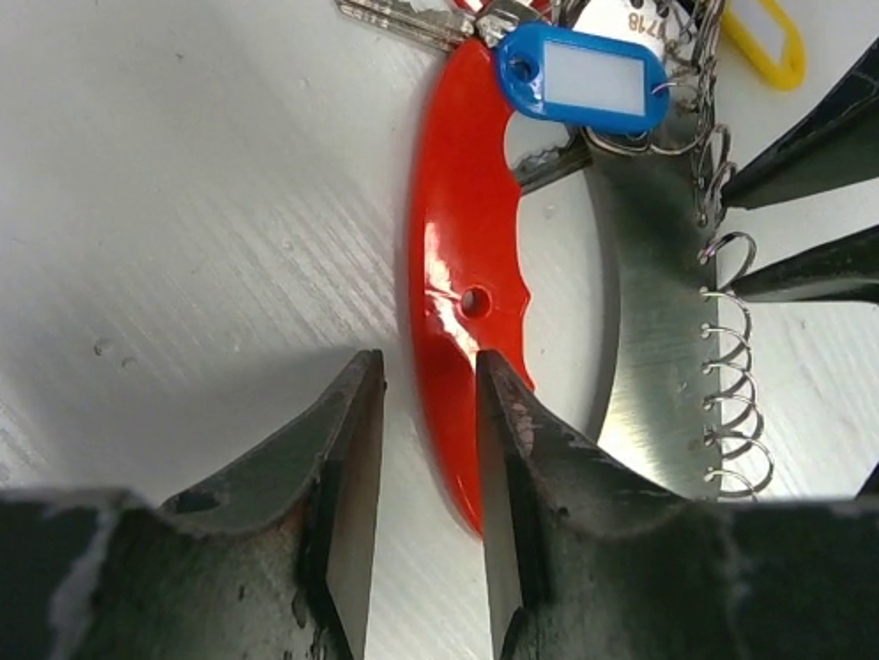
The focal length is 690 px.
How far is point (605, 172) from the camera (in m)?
0.18
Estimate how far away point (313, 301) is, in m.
0.14
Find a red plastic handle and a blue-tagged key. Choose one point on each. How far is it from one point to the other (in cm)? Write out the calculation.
Red plastic handle: pixel (467, 285), depth ~ 15.6 cm
Blue-tagged key: pixel (557, 73), depth ~ 15.8 cm
Difference in the image plane ~ 5.3 cm
Depth difference = 15.8 - 15.6 = 0.2 cm
Straight-line distance = sqrt(difference in the image plane**2 + depth difference**2) = sqrt(5.3**2 + 0.2**2) = 5.3 cm
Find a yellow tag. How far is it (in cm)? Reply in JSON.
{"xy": [763, 29], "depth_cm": 20.4}
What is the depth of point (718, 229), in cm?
19.3
